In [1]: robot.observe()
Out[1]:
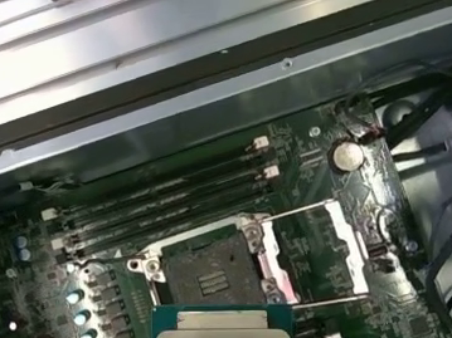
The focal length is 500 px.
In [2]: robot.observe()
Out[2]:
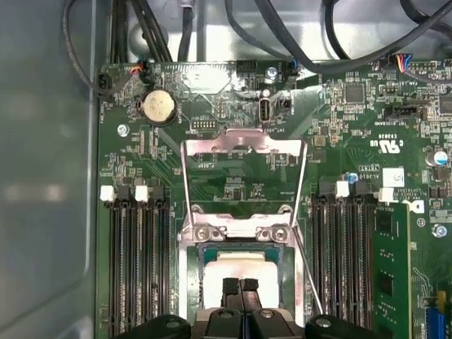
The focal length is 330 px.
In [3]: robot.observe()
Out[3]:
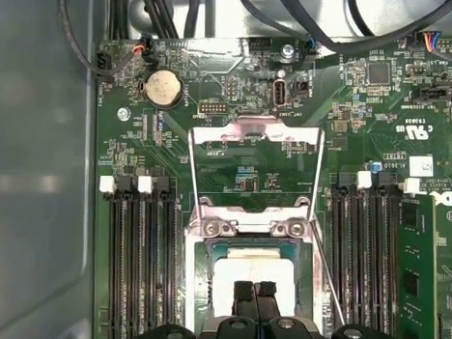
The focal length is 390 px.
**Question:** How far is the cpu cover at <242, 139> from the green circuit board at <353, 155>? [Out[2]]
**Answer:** 6.9 cm

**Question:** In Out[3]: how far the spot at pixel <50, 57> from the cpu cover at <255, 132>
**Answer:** 10.9 cm

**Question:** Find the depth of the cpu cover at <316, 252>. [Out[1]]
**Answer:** 34.0 cm

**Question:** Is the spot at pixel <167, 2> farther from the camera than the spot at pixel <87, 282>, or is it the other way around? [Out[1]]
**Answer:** The spot at pixel <167, 2>

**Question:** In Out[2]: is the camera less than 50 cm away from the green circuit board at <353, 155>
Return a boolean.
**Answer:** True

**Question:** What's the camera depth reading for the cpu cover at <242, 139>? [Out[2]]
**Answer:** 20.1 cm

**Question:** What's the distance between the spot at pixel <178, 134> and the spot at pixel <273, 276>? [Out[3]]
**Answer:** 9.4 cm

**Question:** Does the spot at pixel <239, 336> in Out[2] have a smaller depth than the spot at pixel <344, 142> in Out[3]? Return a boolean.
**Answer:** True

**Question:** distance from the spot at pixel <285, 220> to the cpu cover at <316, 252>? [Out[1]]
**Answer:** 3.0 cm

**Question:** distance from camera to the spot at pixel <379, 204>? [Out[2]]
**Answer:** 18.4 cm

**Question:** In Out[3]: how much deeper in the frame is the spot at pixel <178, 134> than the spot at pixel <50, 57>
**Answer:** 4.5 cm

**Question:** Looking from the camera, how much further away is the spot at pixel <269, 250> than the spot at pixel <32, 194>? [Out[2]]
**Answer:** 5.2 cm

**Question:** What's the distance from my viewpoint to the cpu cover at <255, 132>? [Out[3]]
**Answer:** 21.2 cm

